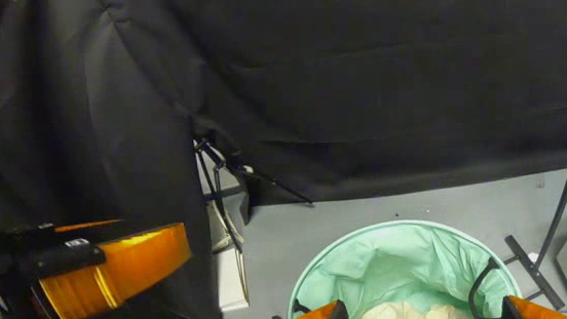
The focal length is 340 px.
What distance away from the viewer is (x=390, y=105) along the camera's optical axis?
3.009ft

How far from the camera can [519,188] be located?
94.6cm

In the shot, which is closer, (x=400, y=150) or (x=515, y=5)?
(x=515, y=5)

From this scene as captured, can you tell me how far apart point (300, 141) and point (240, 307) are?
685 millimetres

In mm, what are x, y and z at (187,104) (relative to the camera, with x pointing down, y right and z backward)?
(-196, -330, -1047)

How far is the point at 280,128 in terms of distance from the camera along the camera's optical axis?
1.061m

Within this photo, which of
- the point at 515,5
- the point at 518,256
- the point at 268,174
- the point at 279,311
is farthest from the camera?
the point at 268,174

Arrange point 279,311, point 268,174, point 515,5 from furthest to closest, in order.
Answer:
point 268,174 → point 279,311 → point 515,5

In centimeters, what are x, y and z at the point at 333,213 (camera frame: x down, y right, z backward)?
(23.0, 18.0, -120.5)

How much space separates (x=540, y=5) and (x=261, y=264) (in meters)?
1.301

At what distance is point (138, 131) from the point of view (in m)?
0.946

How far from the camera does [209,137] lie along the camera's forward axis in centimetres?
114.0

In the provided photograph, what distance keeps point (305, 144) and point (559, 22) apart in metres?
0.892

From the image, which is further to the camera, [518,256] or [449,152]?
[449,152]

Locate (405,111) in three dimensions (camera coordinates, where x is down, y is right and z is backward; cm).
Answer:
(-16.6, 35.8, -91.9)

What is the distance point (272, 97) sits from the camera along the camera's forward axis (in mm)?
989

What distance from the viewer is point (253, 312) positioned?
3.344ft

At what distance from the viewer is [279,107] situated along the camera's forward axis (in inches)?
39.56

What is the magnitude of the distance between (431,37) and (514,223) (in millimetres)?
745

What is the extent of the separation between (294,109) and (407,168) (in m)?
0.457

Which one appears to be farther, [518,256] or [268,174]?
[268,174]

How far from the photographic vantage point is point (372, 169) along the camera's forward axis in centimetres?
111.4

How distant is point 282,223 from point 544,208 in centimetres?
98.3
